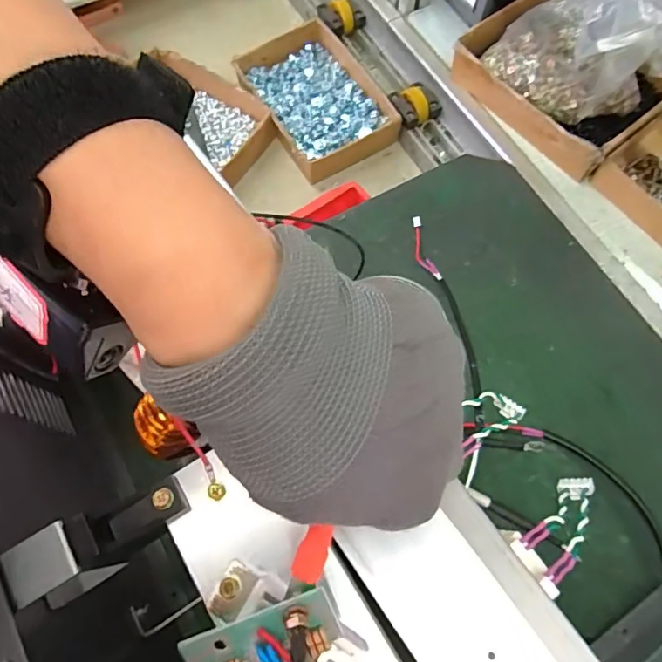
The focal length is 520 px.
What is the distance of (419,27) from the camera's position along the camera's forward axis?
0.68 m

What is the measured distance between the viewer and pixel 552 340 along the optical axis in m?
0.51

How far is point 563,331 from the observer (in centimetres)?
51.2

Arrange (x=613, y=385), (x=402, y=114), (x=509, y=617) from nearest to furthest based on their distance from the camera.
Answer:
(x=509, y=617), (x=613, y=385), (x=402, y=114)

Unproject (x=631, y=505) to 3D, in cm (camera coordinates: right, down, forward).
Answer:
(26.1, 15.1, 45.2)

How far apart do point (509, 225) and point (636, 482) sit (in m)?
0.27

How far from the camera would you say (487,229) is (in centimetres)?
54.4

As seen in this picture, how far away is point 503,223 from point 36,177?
0.50m

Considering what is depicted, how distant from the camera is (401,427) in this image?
0.16 m

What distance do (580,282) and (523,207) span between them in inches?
3.91

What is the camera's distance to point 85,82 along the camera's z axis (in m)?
0.13

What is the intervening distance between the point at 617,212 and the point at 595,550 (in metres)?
0.35

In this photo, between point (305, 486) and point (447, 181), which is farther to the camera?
point (447, 181)

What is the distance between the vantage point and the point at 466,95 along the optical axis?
63.6 centimetres

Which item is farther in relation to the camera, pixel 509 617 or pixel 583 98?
pixel 583 98

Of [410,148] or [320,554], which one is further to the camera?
[410,148]

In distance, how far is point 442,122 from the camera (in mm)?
661

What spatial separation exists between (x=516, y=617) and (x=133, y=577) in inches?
10.18

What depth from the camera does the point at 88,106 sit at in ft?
0.41

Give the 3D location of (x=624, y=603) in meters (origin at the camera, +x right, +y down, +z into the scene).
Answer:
(0.237, 0.219, 0.425)

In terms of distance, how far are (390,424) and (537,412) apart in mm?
380

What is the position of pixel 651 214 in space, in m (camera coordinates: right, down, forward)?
(0.351, -0.127, 0.553)

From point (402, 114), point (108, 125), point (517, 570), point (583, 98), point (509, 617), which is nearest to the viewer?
point (108, 125)
